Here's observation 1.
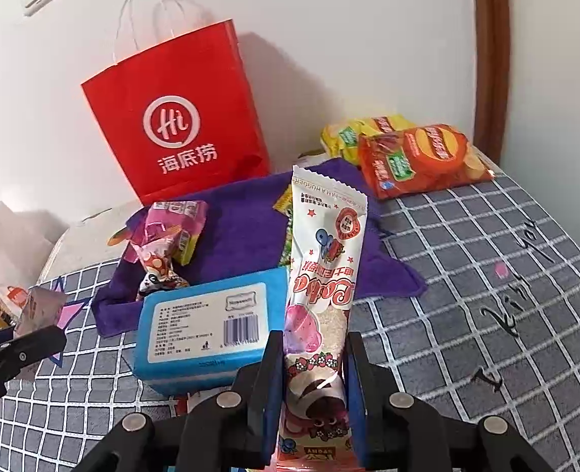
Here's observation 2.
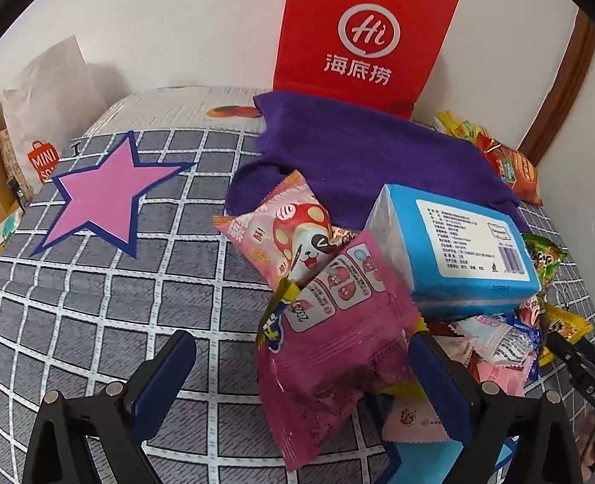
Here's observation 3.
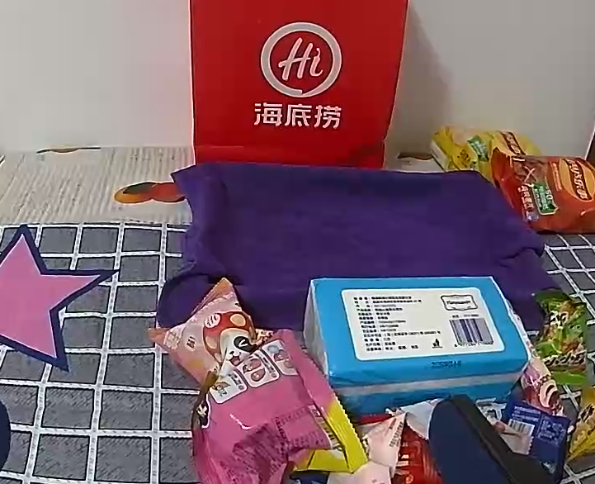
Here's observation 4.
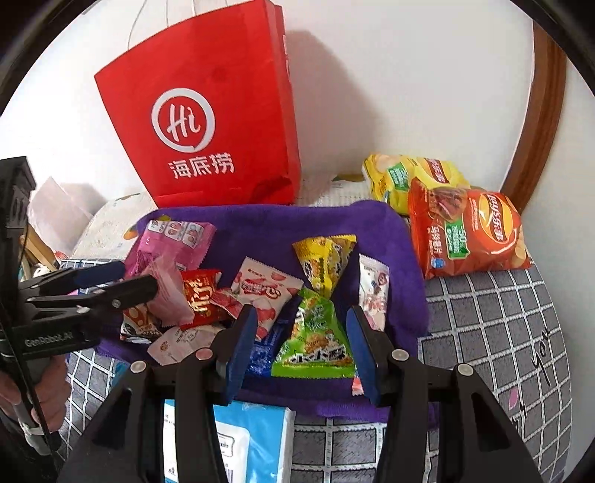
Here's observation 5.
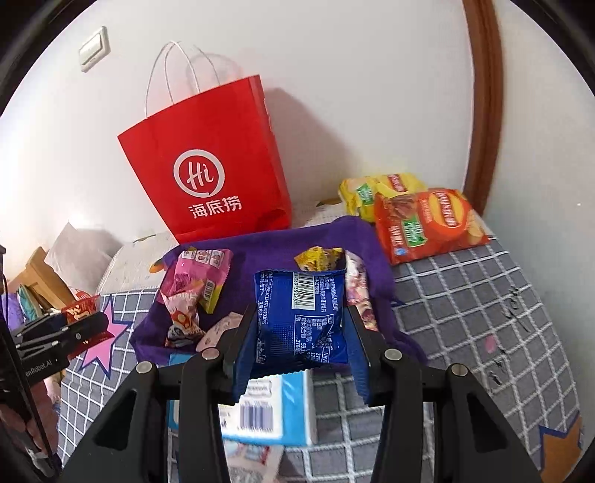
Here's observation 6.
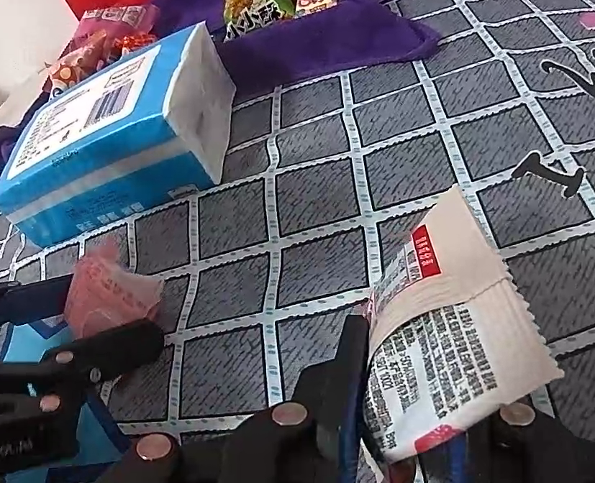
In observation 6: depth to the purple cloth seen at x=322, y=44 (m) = 0.24
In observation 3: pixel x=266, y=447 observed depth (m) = 0.27
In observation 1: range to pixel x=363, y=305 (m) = 0.30
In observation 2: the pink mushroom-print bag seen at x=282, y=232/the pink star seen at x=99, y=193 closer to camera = pink mushroom-print bag
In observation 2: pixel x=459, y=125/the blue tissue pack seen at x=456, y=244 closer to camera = blue tissue pack seen at x=456, y=244
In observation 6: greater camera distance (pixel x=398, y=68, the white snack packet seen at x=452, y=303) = pixel x=398, y=68
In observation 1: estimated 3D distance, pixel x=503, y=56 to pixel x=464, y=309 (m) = 0.52
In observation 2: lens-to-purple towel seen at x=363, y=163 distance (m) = 0.29
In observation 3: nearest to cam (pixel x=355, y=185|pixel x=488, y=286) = pixel x=488, y=286
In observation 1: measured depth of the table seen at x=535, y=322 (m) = 0.23
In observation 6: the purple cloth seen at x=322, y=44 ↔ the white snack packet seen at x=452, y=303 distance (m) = 0.21
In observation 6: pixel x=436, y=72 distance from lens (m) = 0.21
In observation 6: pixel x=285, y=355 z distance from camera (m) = 0.15
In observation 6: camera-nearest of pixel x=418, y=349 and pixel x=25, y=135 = pixel x=418, y=349
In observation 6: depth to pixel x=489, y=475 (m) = 0.06
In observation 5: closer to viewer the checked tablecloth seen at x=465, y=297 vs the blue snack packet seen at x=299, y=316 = blue snack packet
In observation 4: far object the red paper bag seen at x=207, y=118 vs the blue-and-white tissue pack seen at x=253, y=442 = red paper bag
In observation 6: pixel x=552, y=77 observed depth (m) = 0.18
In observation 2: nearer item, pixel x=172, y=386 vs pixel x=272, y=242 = pixel x=172, y=386
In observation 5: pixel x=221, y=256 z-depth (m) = 0.34
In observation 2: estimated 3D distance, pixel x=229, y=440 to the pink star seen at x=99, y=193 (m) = 0.25
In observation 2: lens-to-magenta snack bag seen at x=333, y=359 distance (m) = 0.10
